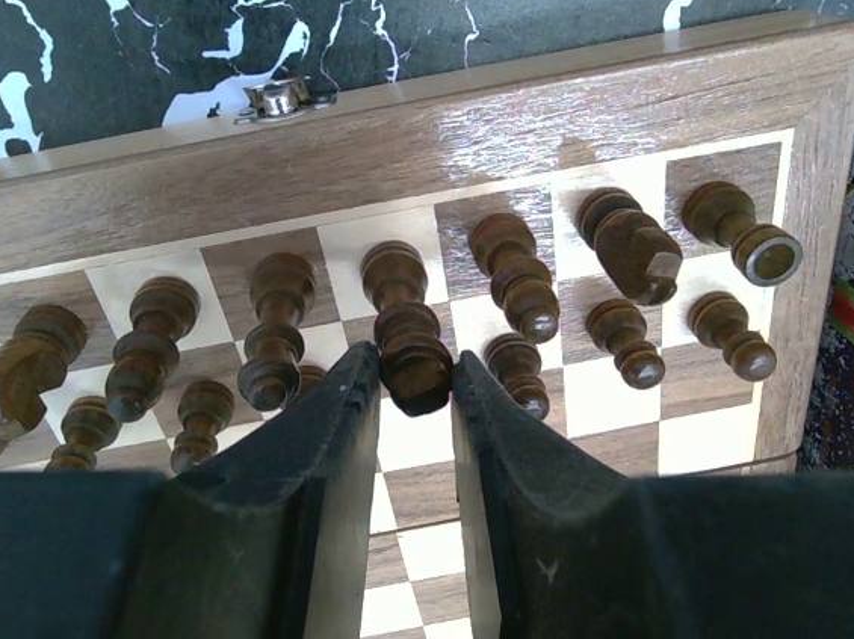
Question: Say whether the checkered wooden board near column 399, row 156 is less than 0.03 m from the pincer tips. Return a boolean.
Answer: false

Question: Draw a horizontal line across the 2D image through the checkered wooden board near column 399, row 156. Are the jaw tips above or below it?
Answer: below

